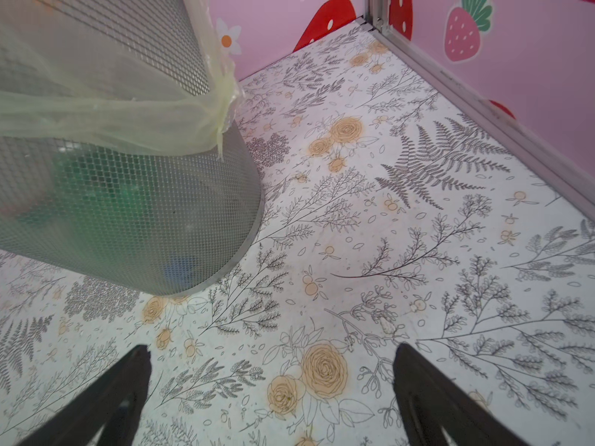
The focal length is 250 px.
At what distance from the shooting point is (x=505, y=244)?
23.5 centimetres

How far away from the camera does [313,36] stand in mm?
487

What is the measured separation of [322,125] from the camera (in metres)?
0.355

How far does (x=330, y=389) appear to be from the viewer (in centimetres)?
21.3

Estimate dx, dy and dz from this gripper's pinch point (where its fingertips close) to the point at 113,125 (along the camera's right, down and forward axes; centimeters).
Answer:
(-7.9, -9.3, 1.7)

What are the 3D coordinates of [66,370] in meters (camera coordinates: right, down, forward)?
(-0.275, 0.164, 0.274)

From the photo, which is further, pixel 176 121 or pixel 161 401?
pixel 161 401

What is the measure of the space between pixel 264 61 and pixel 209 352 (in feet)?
1.593

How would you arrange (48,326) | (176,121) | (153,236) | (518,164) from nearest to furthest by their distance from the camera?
1. (176,121)
2. (153,236)
3. (518,164)
4. (48,326)

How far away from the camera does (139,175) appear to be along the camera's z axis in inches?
5.93

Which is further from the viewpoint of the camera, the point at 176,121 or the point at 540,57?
the point at 540,57

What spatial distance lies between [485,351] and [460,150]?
0.185 m

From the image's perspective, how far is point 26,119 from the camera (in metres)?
0.087

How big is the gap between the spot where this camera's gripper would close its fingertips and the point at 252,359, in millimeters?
162

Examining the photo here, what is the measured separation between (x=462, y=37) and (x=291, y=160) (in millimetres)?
275

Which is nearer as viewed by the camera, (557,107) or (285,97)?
(557,107)

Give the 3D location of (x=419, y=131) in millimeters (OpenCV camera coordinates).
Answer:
(142, -102, 311)

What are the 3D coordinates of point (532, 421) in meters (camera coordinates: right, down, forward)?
(0.152, 0.121, 0.183)

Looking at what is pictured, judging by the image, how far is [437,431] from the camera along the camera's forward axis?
84 mm

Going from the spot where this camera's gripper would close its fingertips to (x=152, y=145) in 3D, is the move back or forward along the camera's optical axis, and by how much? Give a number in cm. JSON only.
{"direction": "forward", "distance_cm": 4.2}

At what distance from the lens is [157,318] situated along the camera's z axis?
0.910ft

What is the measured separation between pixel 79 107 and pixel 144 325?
0.255m

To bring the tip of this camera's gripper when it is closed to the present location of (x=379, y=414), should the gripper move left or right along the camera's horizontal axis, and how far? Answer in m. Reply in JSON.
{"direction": "right", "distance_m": 0.072}

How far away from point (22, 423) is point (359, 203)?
0.446 m

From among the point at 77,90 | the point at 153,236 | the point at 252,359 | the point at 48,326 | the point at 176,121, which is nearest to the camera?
the point at 77,90

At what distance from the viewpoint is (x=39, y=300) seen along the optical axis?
334 millimetres

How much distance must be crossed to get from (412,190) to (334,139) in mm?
118
